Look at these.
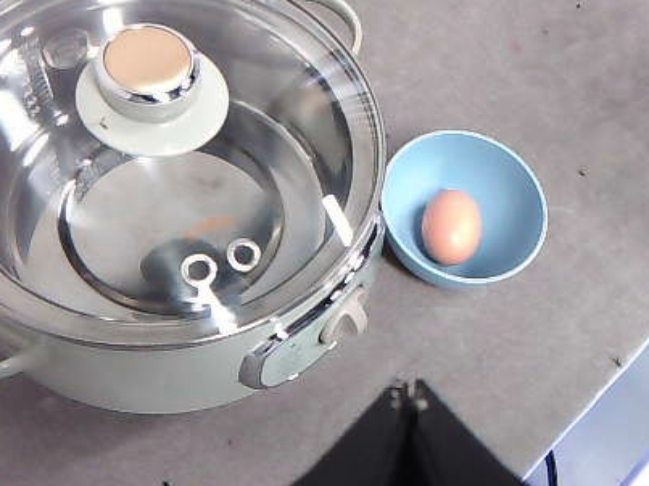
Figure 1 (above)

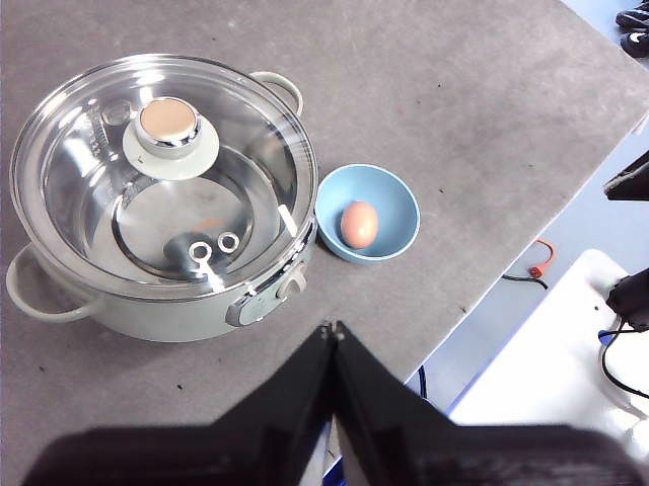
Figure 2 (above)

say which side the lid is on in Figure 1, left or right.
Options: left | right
left
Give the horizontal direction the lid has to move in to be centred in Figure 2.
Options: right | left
right
